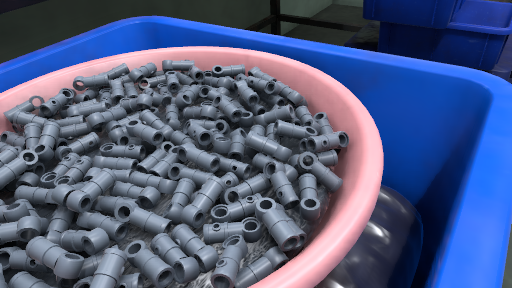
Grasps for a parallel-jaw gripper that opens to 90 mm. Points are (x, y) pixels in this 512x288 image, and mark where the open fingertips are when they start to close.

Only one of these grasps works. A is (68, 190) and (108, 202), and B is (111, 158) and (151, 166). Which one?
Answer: A

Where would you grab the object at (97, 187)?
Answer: [[67, 176], [144, 186]]

